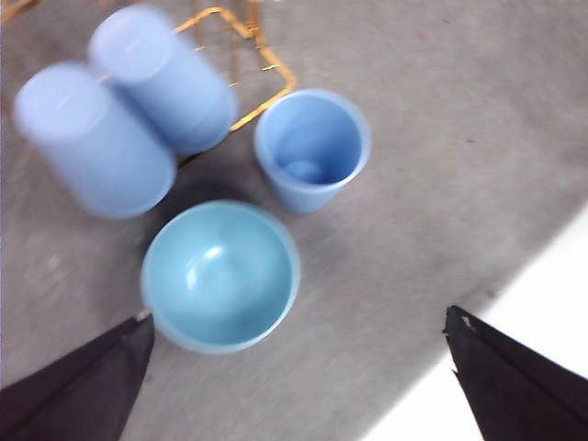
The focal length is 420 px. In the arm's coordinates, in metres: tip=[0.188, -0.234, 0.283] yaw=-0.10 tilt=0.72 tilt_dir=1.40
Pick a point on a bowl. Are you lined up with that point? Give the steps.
Bowl: pixel (221, 270)
Going straight down, the gripper lands at: (286, 358)
Error right in the picture: about -0.059 m
Error up in the picture: about 0.076 m
Picture right, in the arm's axes = (cos(yaw), sin(yaw)) = (cos(-0.10), sin(-0.10)) = (0.995, -0.100)
Picture up, in the arm's axes = (-sin(yaw), cos(yaw)) = (0.100, 0.995)
Move = error right * picture right + error up * picture up = -0.059 * (0.995, -0.100) + 0.076 * (0.100, 0.995) = (-0.051, 0.082) m
Target = tip + move = (0.188, -0.234) + (-0.051, 0.082) = (0.137, -0.152) m
Length of the move = sqrt((-0.051)^2 + 0.082^2) = 0.097 m
Lined up (within 0.02 m)? 0.097 >= 0.02, so no
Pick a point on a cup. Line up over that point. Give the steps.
Cup: pixel (115, 165)
Going straight down, the gripper lands at: (286, 358)
Error right in the picture: about -0.122 m
Error up in the picture: about 0.123 m
Picture right, in the arm's axes = (cos(yaw), sin(yaw)) = (cos(-0.10), sin(-0.10)) = (0.995, -0.100)
Picture up, in the arm's axes = (-sin(yaw), cos(yaw)) = (0.100, 0.995)
Move = error right * picture right + error up * picture up = -0.122 * (0.995, -0.100) + 0.123 * (0.100, 0.995) = (-0.109, 0.135) m
Target = tip + move = (0.188, -0.234) + (-0.109, 0.135) = (0.079, -0.099) m
Length of the move = sqrt((-0.109)^2 + 0.135^2) = 0.174 m
Lined up before the move (within 0.02 m)? 0.174 >= 0.02, so no
